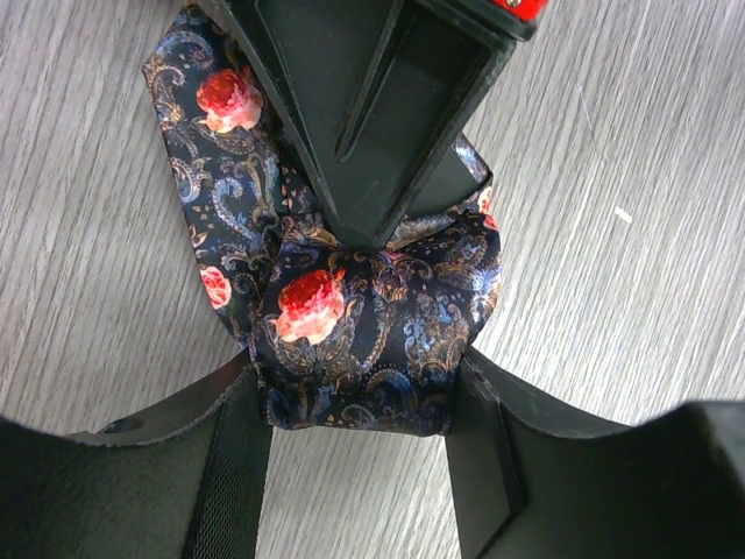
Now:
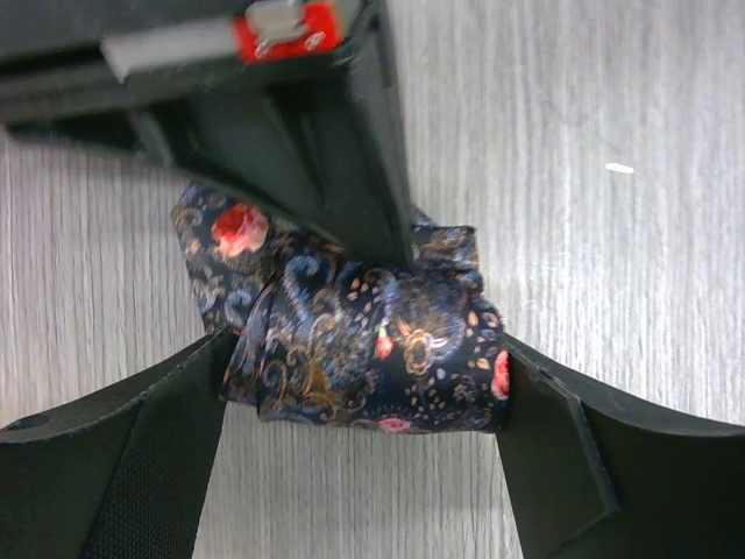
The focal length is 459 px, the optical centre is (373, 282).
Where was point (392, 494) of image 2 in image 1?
[325, 455]
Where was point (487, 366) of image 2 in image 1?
moved
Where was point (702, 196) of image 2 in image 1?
[671, 264]
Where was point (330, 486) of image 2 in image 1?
hidden
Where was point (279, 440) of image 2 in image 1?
hidden
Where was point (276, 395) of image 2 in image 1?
moved
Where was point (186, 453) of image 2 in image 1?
on the gripper
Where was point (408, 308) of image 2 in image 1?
moved
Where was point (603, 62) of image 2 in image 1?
[644, 117]
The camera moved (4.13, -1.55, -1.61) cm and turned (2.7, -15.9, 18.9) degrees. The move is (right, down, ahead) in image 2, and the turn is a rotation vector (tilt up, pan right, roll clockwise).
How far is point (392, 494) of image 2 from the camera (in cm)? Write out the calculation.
Match in image 1: (325, 455)
Lens distortion: small
With the camera's turn undone = (325, 455) rotated by (-2.7, 15.9, -18.9) degrees = (517, 470)
Disparity in x = 517 - 392 = 125 px
Pixels from centre = 517 - 373 = 144 px
Depth = (focal length * move right - pixels from centre * move ahead) / disparity = (459 * 4.13 - 144 * (-1.61)) / 125 = (1895.67 - (-231.84)) / 125 = 2127.51 / 125 = 17.0 cm
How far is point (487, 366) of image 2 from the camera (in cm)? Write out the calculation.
Match in image 1: it moved, so can't triangulate
Depth ~ 12.0 cm
